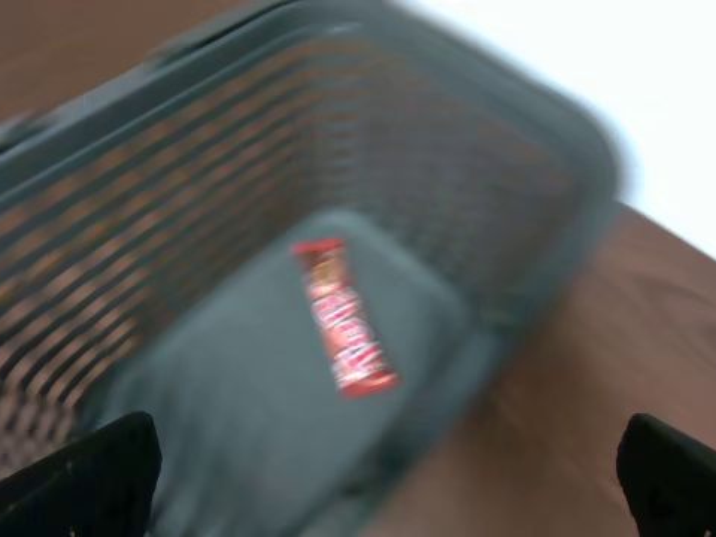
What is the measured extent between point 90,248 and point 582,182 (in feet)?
1.144

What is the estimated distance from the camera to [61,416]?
0.411m

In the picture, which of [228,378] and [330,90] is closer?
[330,90]

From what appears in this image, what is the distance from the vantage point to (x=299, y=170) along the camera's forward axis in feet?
1.591

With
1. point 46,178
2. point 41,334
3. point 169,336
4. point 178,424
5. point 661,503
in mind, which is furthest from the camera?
point 169,336

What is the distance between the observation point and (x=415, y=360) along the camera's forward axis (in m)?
0.476

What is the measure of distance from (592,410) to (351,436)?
253mm

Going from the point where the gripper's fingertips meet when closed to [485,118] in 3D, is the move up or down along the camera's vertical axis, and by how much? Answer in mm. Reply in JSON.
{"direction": "up", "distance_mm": 140}

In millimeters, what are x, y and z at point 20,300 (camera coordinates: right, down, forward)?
(-234, 22, 347)

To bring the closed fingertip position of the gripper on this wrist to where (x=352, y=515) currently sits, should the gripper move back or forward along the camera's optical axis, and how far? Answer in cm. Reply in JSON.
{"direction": "forward", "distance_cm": 9.6}

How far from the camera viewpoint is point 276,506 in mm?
414

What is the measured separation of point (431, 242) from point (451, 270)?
0.038m

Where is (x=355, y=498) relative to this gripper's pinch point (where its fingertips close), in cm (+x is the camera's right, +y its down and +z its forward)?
(-0.5, 5.9, 10.0)

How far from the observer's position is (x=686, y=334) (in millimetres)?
530

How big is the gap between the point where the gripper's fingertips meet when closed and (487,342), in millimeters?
153

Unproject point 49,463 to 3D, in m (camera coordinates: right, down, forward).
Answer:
(-0.046, 0.029, 0.075)

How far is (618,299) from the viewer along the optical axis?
1.813ft

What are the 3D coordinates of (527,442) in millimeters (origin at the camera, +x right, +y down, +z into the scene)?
(169, 173, 471)

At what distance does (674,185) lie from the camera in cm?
56.0

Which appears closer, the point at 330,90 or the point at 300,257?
the point at 330,90

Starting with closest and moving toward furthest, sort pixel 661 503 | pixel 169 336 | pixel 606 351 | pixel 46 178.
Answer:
pixel 661 503 → pixel 46 178 → pixel 169 336 → pixel 606 351

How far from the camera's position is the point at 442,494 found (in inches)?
17.56

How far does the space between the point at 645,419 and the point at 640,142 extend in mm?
580

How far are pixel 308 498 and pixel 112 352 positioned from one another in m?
0.219

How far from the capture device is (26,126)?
29.3 centimetres

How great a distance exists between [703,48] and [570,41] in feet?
0.454

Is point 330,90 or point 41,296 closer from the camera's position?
point 41,296
